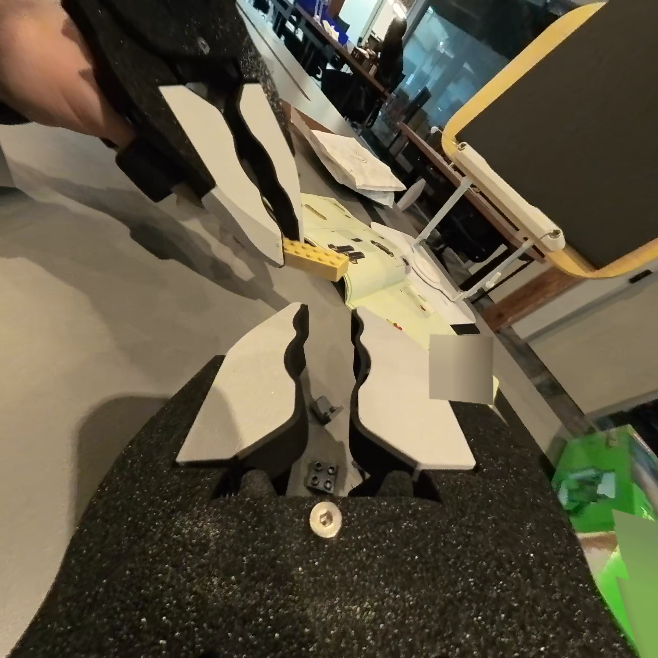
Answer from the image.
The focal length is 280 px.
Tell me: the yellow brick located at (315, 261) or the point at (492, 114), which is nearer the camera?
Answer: The yellow brick located at (315, 261) is closest.
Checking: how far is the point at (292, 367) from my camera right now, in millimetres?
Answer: It's roughly 95 mm from the lens.
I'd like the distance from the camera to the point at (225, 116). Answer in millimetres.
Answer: Approximately 152 mm.
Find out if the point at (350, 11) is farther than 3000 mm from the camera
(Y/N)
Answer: Y.
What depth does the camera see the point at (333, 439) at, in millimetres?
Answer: Close to 189 mm.
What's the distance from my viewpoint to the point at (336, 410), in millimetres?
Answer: Roughly 190 mm from the viewpoint.
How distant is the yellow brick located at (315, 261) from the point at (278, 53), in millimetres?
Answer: My estimate is 1065 mm.
